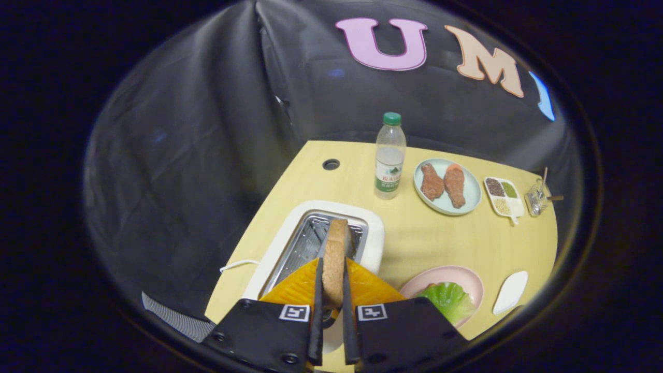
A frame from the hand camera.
Query: Give the pixel coordinates of a ruffled green lettuce leaf. Not visible? Then just say 'not visible'.
Result: (447,300)
Query: Compute the norm of the vector from the spot at pixel (407,270) to the spot at pixel (254,88).
Result: Approx. 0.822 metres
Query: Point to the pale yellow wooden table, then give the depth in metres. Not visible? Then just say 'not visible'.
Result: (445,243), 0.315 metres
Query: Is the pale blue round plate located at (469,199) farther from the camera than the spot at pixel (237,216)? Not visible? Then just say 'not visible'.
Result: Nope
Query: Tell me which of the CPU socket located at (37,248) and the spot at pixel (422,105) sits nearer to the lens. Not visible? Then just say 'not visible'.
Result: not visible
Query: Give the depth of the pink round plate located at (466,277) relative to the camera. Not visible? Then just say 'not visible'.
Result: Approx. 0.225 metres
